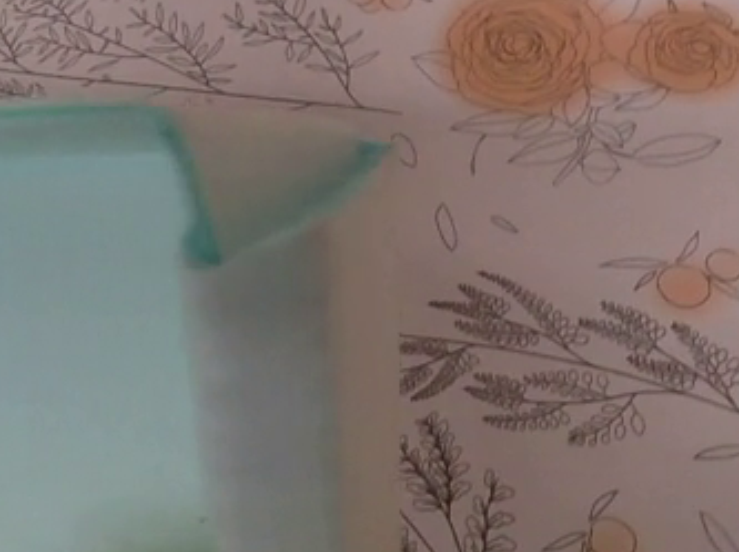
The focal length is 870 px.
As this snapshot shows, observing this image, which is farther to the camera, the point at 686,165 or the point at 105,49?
the point at 105,49

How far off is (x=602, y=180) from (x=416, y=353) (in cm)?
6.3

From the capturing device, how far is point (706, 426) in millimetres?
183

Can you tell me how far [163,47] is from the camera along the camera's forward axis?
244 mm

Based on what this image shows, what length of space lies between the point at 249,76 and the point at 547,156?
82mm

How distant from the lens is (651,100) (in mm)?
220

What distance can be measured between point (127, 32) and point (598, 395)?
16.3 centimetres

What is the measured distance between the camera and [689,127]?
0.216 m

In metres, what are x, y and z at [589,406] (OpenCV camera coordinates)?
(0.047, 0.028, 0.187)

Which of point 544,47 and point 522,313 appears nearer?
point 522,313

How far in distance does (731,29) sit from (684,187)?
0.050m

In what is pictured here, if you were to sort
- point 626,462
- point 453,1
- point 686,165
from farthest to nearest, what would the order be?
point 453,1 > point 686,165 > point 626,462

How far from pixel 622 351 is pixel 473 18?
10.1 cm

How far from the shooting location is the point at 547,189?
21.2 cm

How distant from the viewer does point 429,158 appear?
8.62 inches

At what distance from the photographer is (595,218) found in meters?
0.207

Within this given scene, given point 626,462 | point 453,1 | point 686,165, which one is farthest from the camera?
point 453,1

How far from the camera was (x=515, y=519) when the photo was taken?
178 millimetres

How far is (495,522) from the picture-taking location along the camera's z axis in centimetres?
17.8

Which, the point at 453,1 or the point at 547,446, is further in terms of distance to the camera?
the point at 453,1

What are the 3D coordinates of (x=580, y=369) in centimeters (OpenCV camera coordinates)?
(4.6, 2.1, 19.1)

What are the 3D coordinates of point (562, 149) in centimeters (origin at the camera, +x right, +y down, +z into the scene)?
(4.7, -3.1, 21.6)

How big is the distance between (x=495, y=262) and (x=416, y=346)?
28mm
